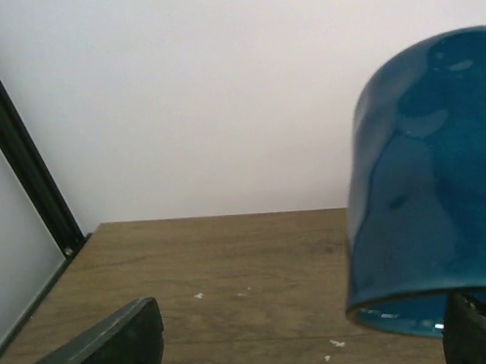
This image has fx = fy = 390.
**aligned with the mug at pixel (477, 172) within 0.035 m?**
No.

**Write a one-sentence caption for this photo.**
A glossy blue object is held upside down above a brown wooden surface in front of a plain pale wall.

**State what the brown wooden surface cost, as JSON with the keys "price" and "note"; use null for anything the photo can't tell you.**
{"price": null, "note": "The photo doesn't show what the wooden surface cost."}

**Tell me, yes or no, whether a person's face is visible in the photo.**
No, there isn't one.

